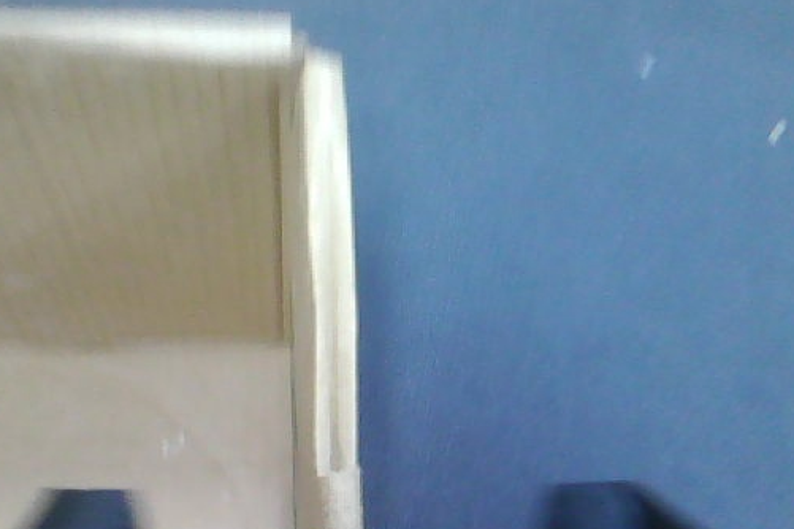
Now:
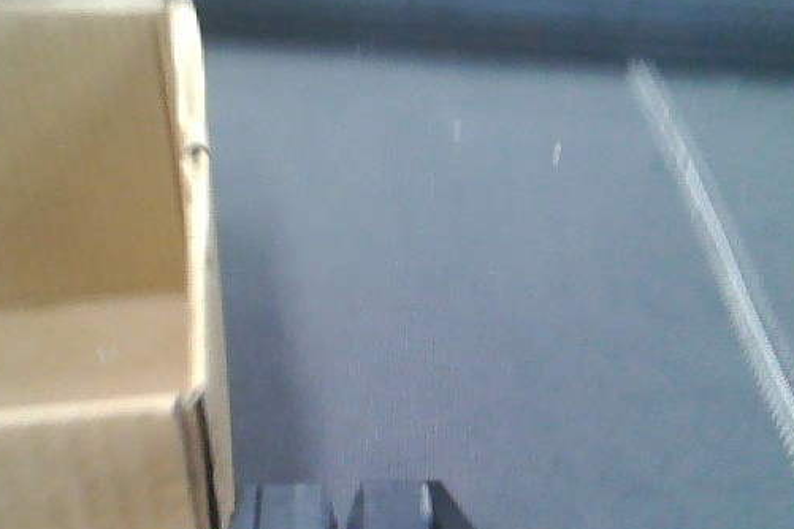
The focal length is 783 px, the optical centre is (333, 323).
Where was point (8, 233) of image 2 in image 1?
[52, 281]
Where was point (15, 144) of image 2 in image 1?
[60, 199]
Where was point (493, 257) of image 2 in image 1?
[666, 309]
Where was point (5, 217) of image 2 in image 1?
[48, 267]
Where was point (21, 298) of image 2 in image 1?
[68, 337]
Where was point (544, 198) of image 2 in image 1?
[747, 209]
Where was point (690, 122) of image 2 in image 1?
out of view
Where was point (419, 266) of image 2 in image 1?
[568, 315]
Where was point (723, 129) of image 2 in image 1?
out of view
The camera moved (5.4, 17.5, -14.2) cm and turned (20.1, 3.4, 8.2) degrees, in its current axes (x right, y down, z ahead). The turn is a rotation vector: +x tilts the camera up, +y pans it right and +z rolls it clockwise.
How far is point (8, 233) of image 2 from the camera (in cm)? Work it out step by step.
Same point in image 1: (52, 281)
Lens distortion: small
Without the rotation = (52, 281) rotated by (-20.1, -3.4, -8.2) degrees = (-2, 613)
Disparity in y = 613 − 233 = 380 px
Pixels from centre = 613 − 323 = 290 px
Depth = (focal length × move down − pixels from centre × move ahead) / disparity = (783 × 17.5 − 290 × (-14.2)) / 380 = (13702.5 − (-4118)) / 380 = 17820.5 / 380 = 46.9 cm
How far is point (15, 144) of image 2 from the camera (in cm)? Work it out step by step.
Same point in image 1: (60, 199)
Lens distortion: small
Without the rotation = (60, 199) rotated by (-20.1, -3.4, -8.2) degrees = (6, 522)
Disparity in y = 522 − 144 = 378 px
Pixels from centre = 522 − 323 = 199 px
Depth = (focal length × move down − pixels from centre × move ahead) / disparity = (783 × 17.5 − 199 × (-14.2)) / 378 = (13702.5 − (-2825.8)) / 378 = 16528.3 / 378 = 43.7 cm
